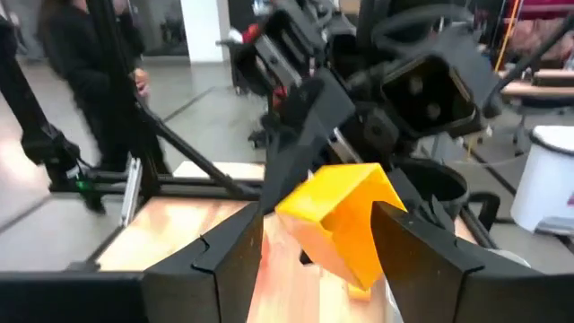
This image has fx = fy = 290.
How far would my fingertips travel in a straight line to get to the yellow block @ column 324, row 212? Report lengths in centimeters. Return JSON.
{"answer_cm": 1.4}
